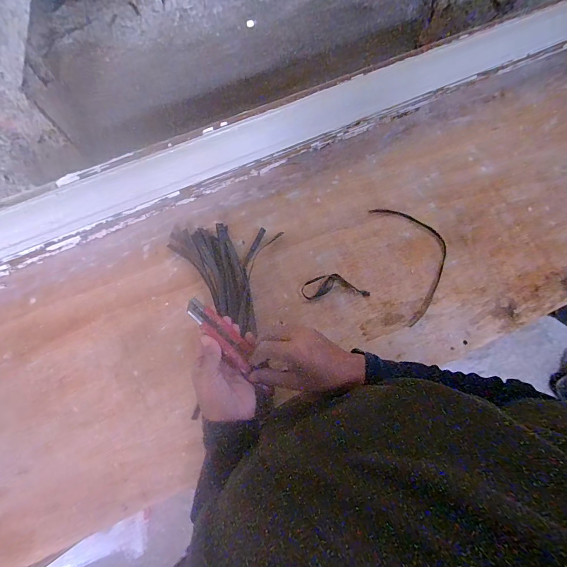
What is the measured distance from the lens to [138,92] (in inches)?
73.76

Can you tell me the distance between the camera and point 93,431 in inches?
20.64

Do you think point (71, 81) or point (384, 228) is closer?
point (384, 228)

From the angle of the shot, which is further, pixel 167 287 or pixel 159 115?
pixel 159 115

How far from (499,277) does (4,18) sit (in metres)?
1.482

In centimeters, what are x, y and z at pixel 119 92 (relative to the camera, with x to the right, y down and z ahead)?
(-90.5, -105.4, 185.3)

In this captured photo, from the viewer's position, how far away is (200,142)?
621 mm

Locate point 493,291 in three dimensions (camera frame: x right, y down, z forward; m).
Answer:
(0.371, 0.014, 0.594)

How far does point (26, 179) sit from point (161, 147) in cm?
139.0

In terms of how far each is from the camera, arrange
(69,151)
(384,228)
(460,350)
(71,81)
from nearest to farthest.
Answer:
(460,350), (384,228), (69,151), (71,81)

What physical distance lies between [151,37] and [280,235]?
6.628 feet

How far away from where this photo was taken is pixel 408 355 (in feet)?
1.843

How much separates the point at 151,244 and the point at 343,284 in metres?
0.360

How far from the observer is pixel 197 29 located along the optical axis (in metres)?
2.006

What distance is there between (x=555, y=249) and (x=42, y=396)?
922 mm

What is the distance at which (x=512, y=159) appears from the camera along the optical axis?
68.9 centimetres

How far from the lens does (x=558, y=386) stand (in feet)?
4.411

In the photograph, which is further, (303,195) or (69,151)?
(69,151)

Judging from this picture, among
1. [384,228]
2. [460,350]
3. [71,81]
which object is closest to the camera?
[460,350]

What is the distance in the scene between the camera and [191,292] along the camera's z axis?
58.6cm

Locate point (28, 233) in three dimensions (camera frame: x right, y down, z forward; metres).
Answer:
(-0.431, -0.084, 0.568)

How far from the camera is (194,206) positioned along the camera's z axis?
646 mm

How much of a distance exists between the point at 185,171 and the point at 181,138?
0.082 metres
